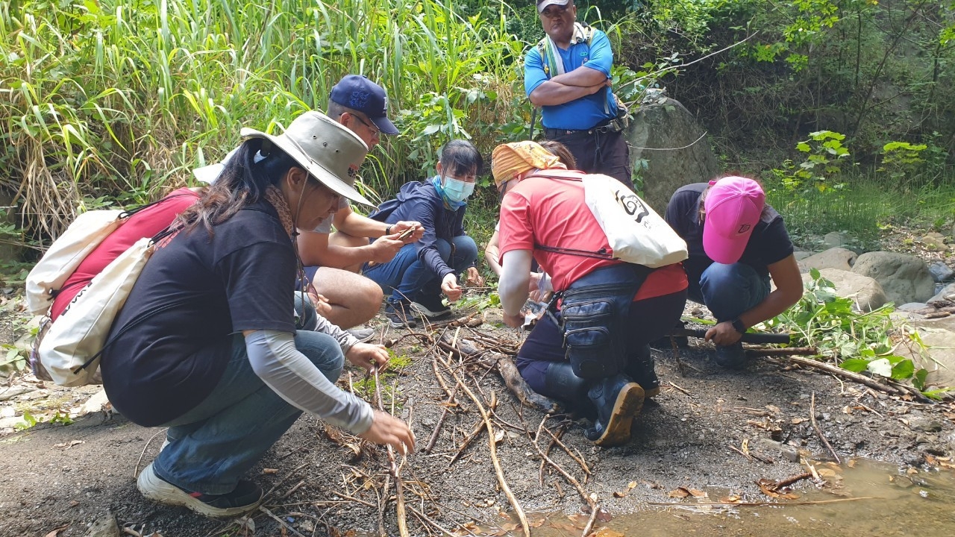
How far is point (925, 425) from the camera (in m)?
3.008
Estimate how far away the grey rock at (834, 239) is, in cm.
703.1
